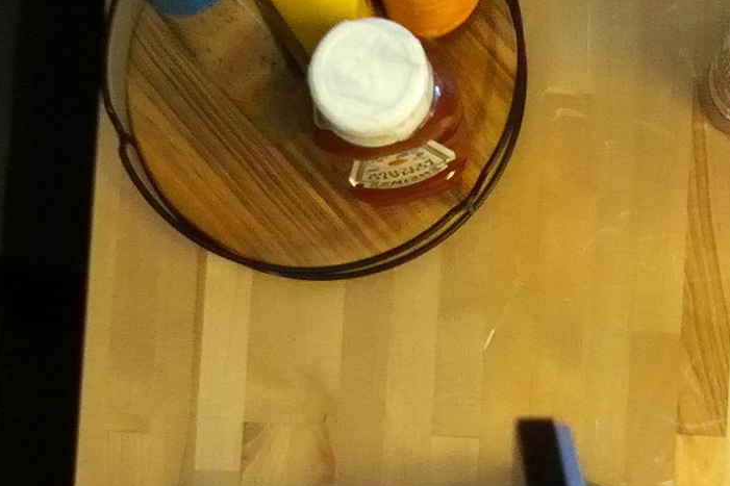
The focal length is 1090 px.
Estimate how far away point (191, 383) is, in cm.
65.6
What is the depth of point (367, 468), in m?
0.646
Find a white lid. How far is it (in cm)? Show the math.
Location: (370, 77)
Endpoints: (356, 19), (387, 145)
Size in pixels = √((387 − 356)² + (145 − 19)²) = 130 px
Real size ≈ 5.5 cm
Distance from the camera = focal length × real size ÷ size in pixels = 1090 × 5.5 ÷ 130 = 46.1 cm
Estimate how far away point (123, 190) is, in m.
0.663
